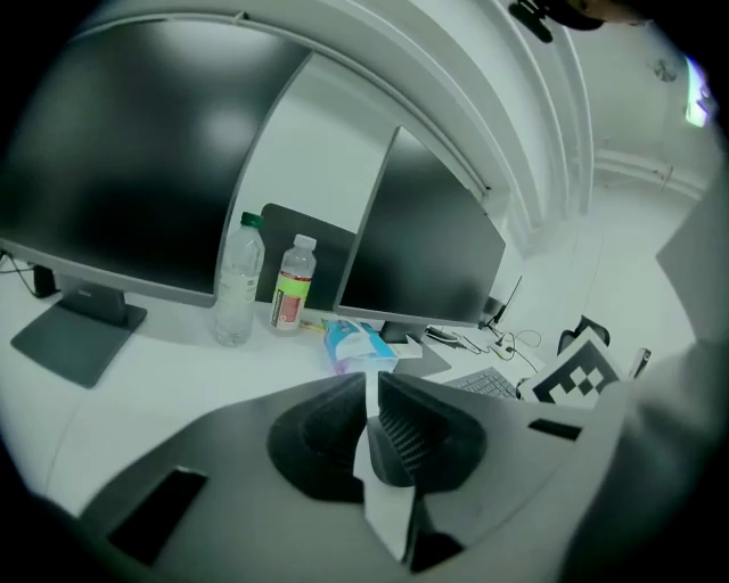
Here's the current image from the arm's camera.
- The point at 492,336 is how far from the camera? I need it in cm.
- It's roughly 106.8cm from the lens.
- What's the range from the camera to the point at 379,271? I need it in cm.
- Roughly 27.2cm.
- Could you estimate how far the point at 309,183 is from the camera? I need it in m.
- That's 0.568m.
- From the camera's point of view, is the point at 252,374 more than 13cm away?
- yes
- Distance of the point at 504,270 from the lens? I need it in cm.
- About 126.3cm.
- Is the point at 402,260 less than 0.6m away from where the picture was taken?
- yes
